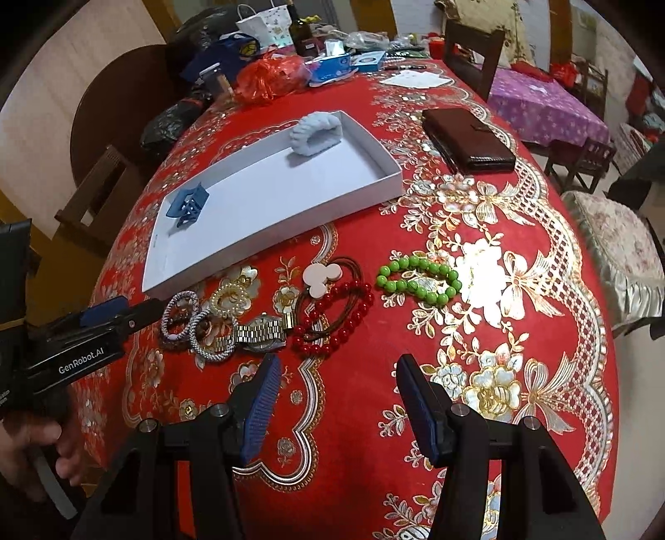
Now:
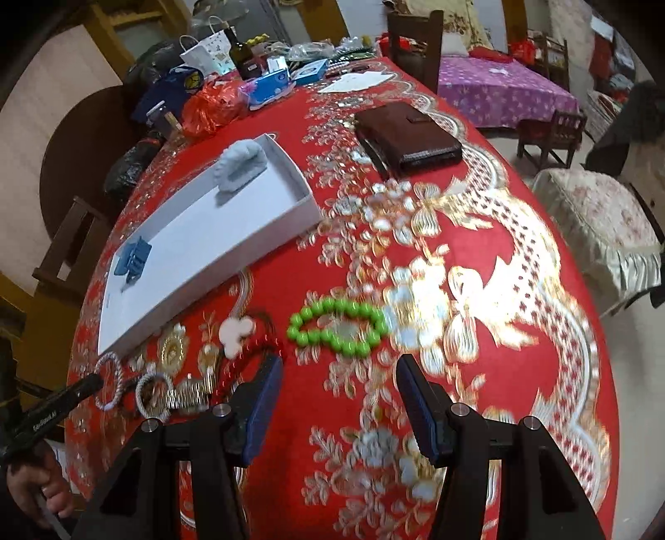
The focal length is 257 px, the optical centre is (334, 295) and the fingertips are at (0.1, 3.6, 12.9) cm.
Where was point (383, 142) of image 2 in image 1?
[452, 141]
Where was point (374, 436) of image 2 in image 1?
[448, 371]
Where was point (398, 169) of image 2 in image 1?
[464, 166]
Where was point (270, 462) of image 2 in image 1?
[352, 393]
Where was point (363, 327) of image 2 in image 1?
[441, 284]
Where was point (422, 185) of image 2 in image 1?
[483, 183]
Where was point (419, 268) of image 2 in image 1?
[482, 246]
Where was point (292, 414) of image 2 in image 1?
[378, 348]
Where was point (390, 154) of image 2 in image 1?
[458, 152]
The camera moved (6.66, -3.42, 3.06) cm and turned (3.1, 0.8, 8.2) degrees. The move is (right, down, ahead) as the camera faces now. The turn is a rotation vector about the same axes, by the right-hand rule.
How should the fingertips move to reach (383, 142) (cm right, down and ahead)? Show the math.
Match in image 1: (452, 141)
Lens distortion: too large to triangulate
Estimated depth ≈ 24.9 cm
Right of the camera ≈ 5.5 cm
Down from the camera ≈ -17.3 cm
Offset = (right, down, depth) − fingertips = (5.5, -17.3, 24.9) − (0.1, 3.6, 12.9) = (5.4, -20.9, 12.0) cm
Would the fingertips close on that exact spot? no
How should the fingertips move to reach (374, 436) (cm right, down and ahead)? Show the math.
Match in image 1: (448, 371)
Lens distortion: too large to triangulate
Estimated depth ≈ 14.3 cm
Right of the camera ≈ 2.5 cm
Down from the camera ≈ 8.9 cm
Offset = (right, down, depth) − fingertips = (2.5, 8.9, 14.3) − (0.1, 3.6, 12.9) = (2.4, 5.3, 1.4) cm
Would the fingertips close on that exact spot? no
